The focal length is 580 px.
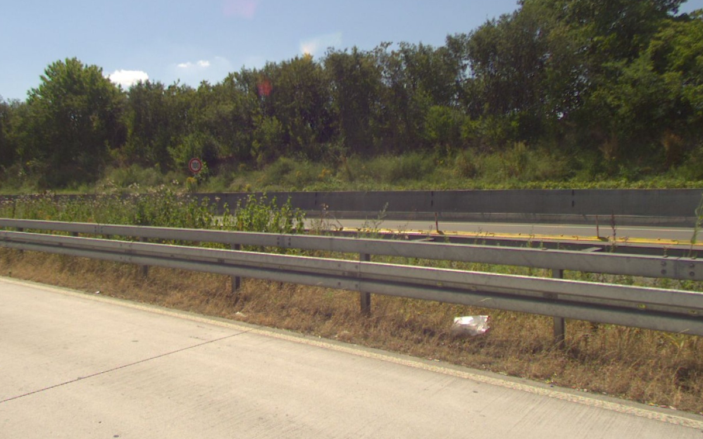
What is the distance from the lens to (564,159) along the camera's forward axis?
70.6 ft

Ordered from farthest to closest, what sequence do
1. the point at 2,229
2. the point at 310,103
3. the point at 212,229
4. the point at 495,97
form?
the point at 310,103 → the point at 495,97 → the point at 2,229 → the point at 212,229

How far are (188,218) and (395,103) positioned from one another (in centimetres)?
1766

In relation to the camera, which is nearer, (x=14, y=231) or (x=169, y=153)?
(x=14, y=231)

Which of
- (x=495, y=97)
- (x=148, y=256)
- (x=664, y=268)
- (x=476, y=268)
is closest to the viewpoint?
(x=664, y=268)

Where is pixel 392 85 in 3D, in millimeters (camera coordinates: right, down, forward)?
(1770, -5825, 25991)

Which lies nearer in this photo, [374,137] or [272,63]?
[374,137]

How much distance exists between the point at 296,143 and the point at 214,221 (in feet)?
66.8

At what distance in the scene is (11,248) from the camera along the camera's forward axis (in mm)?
10384

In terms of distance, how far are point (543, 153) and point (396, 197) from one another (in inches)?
214

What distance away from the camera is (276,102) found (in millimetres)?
31066

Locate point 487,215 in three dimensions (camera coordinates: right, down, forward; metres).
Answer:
(4.65, -0.15, 20.92)

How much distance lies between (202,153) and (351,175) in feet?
34.1

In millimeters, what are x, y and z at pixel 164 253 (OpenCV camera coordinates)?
(-2585, 456, 7861)

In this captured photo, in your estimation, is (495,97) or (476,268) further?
(495,97)

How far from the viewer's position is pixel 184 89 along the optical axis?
36.5 m

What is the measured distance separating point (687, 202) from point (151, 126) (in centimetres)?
2990

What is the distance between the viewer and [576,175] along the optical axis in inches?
823

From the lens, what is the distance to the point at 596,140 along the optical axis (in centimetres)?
2183

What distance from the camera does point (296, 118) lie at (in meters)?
28.9

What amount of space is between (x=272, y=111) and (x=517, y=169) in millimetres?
14860

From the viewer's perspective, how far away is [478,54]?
2501 centimetres

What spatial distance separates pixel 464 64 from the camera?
27.4m
